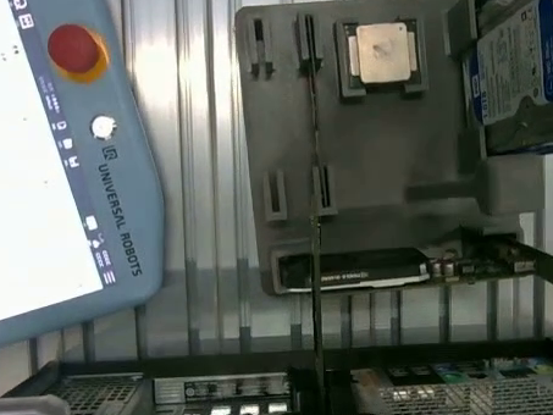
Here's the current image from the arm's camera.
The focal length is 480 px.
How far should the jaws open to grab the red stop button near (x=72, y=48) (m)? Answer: approximately 0.031 m
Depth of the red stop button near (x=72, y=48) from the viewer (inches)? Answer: approximately 11.9 in
